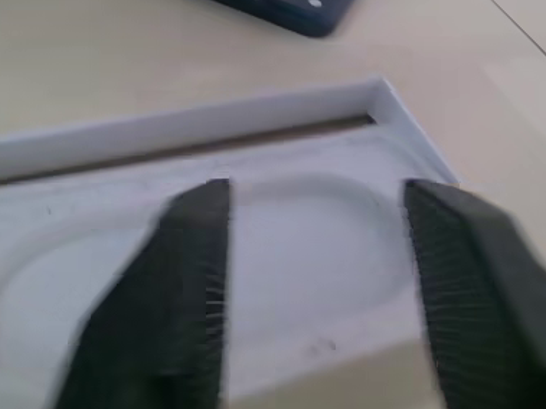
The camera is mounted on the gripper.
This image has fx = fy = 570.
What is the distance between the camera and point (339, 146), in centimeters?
20.6
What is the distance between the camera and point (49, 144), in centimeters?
18.1
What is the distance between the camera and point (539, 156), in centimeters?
24.7
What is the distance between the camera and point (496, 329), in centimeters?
6.5
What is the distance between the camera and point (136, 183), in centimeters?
17.7
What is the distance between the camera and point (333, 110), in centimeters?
22.3
